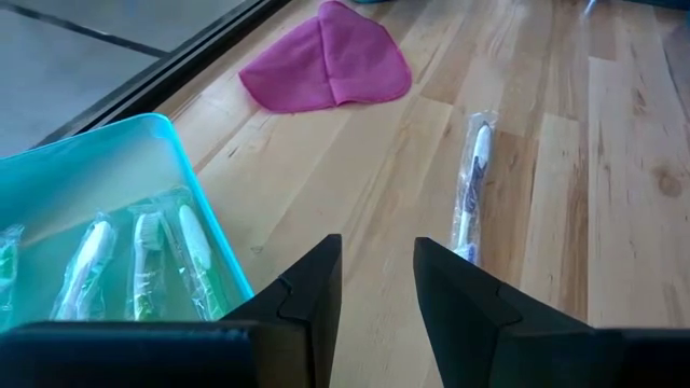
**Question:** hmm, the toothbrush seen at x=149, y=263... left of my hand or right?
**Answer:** left

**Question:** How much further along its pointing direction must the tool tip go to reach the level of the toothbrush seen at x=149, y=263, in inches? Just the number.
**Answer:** 4.3

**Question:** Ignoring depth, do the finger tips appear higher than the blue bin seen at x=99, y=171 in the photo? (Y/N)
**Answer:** N.

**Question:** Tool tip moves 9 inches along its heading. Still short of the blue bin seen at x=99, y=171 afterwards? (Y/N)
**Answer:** N.

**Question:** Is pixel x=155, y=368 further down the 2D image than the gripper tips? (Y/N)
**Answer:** Y.

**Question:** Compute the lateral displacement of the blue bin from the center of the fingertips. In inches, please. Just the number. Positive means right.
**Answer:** -7.6

